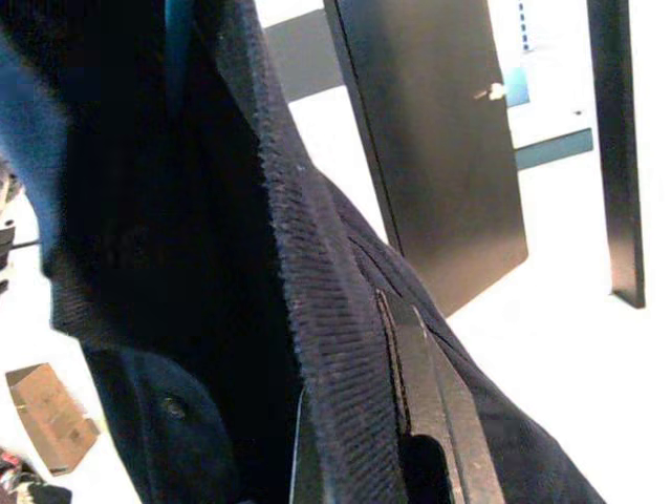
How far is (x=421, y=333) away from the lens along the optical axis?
0.08m

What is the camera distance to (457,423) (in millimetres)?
66

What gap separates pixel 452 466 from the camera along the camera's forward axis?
0.06 m

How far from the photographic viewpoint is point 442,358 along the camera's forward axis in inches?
3.02

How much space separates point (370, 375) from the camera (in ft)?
0.23

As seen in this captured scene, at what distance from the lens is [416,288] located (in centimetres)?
12.3

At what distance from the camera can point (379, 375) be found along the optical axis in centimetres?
7.1

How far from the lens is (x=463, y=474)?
0.06m

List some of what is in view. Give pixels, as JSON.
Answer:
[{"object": "garment", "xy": [336, 357]}]
